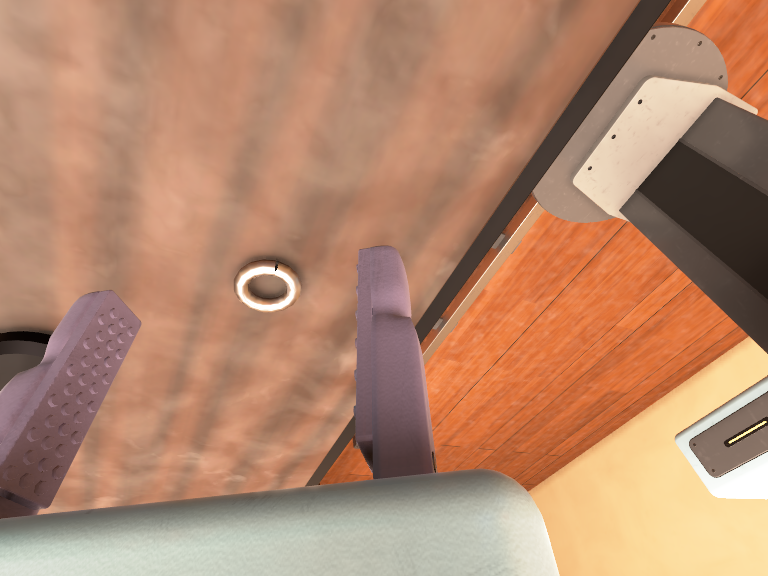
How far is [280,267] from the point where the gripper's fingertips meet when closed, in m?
0.154

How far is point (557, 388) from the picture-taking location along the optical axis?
2090 millimetres

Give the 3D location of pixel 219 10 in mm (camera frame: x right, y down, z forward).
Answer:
(-70, -117, 175)

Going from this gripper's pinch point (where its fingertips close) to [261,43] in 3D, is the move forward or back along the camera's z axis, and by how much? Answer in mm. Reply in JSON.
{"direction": "forward", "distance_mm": 66}

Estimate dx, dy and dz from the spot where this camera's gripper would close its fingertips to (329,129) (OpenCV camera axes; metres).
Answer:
(-0.022, -0.077, 0.096)

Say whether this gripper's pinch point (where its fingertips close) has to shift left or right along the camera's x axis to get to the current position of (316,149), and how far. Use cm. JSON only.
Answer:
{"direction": "left", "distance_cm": 3.0}

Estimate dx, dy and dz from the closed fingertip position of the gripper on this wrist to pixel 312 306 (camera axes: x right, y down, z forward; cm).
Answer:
(-4.5, 1.8, 17.9)

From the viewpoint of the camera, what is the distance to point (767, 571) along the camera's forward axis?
1.768 m

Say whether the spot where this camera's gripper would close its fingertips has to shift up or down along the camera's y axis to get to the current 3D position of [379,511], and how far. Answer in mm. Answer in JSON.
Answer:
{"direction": "down", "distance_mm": 33}

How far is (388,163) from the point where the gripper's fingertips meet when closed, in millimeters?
131

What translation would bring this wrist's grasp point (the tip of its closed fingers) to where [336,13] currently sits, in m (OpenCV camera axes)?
(-0.014, -0.115, 0.063)

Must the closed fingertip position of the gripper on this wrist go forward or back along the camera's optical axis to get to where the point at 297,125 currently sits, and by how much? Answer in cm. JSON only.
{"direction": "forward", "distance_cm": 9.3}

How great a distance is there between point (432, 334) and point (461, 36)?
58.78 inches

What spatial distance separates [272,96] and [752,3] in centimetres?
137.3

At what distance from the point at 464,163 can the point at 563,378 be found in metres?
2.046

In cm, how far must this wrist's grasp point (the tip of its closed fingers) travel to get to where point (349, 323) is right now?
20.0

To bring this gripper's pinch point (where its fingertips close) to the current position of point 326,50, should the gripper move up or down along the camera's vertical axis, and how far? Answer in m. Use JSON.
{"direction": "up", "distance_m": 0.104}

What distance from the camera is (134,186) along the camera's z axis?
0.221m

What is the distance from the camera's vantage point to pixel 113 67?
18.3 cm

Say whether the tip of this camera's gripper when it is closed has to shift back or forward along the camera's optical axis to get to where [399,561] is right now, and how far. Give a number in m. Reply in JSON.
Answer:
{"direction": "back", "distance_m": 0.071}
